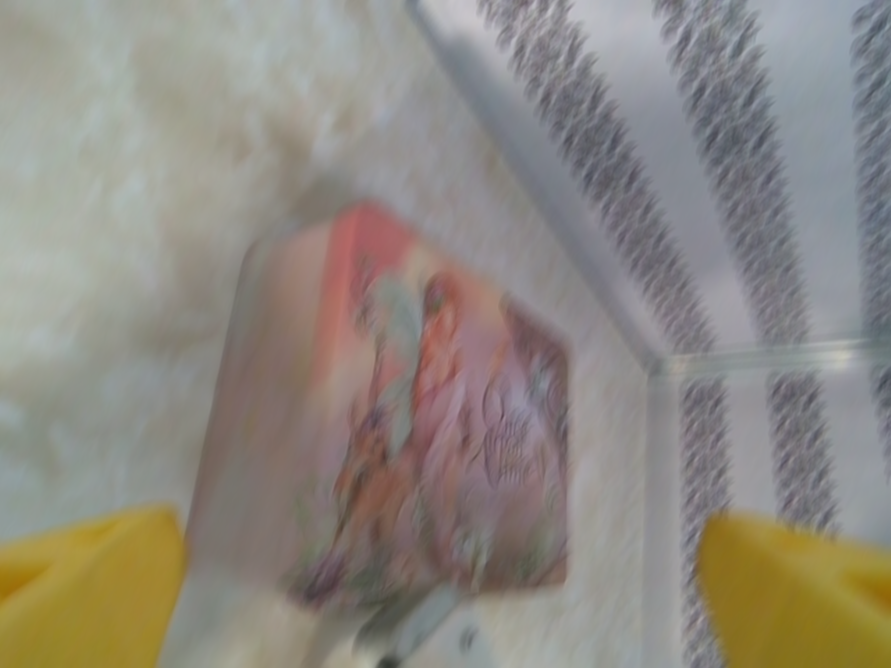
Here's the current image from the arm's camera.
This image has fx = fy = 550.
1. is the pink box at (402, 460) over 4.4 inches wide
Yes.
